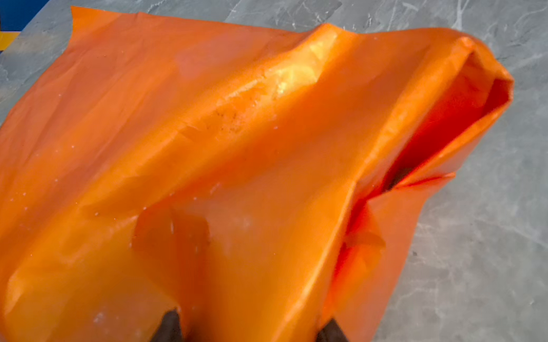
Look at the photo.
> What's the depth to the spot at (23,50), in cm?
33.5 cm.
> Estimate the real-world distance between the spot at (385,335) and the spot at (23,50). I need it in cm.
39.2 cm.
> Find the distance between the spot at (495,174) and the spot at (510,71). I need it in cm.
5.5 cm.
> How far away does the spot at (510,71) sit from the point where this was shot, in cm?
18.5 cm.
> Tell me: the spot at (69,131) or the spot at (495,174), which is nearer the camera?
The spot at (69,131).
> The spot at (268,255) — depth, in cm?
8.5 cm.
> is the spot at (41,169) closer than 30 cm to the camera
Yes.
